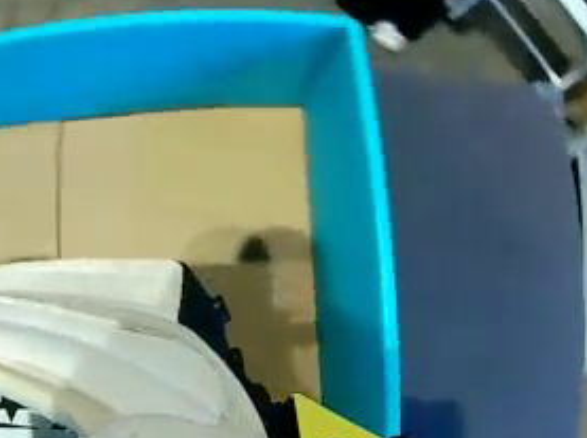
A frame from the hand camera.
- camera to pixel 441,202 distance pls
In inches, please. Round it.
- 16 in
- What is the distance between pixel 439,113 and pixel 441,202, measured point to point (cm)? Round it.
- 9 cm
